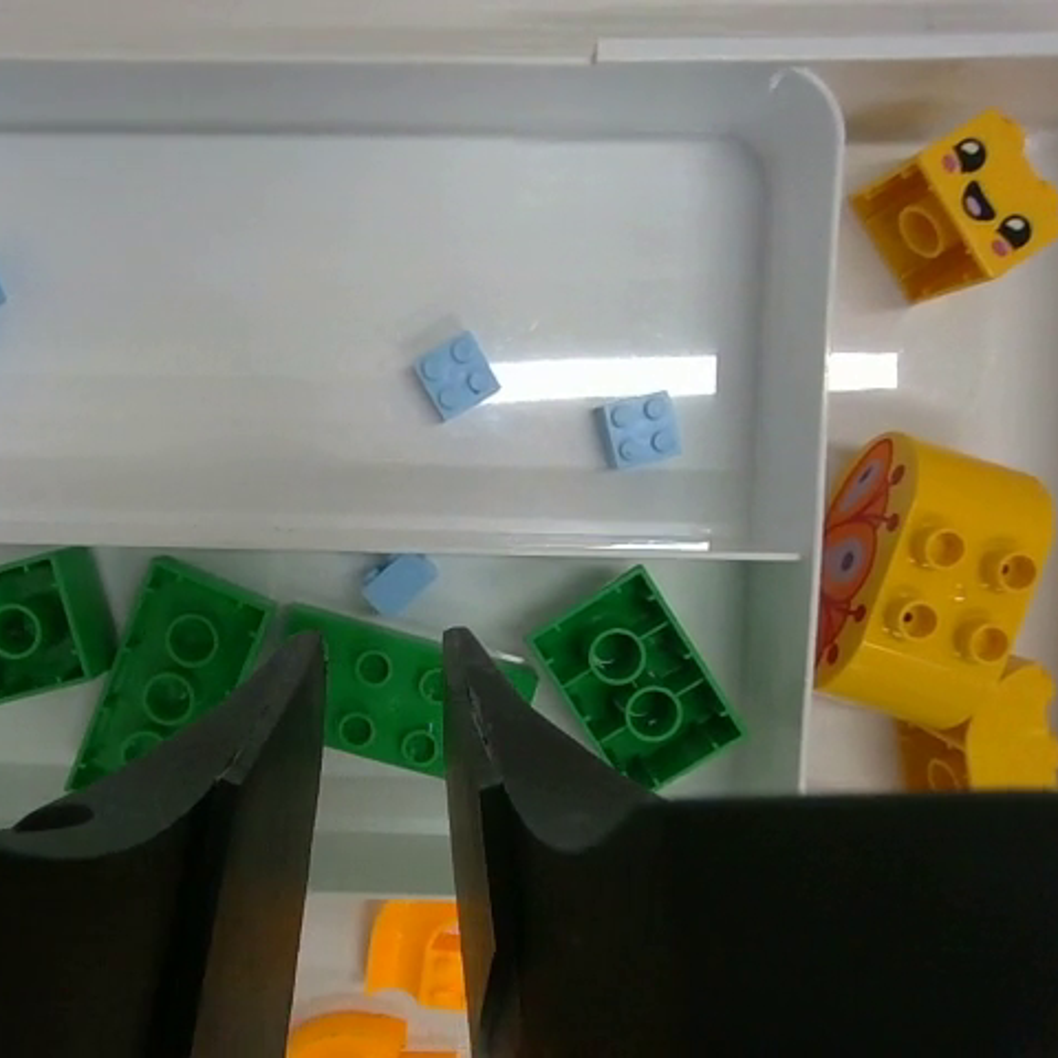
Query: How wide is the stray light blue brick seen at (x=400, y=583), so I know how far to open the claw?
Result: 1.7 centimetres
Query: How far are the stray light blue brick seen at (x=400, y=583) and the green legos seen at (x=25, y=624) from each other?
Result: 9.1 centimetres
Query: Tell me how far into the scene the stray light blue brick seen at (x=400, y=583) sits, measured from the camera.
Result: 20.8 centimetres
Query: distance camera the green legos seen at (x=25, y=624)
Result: 20.9 centimetres
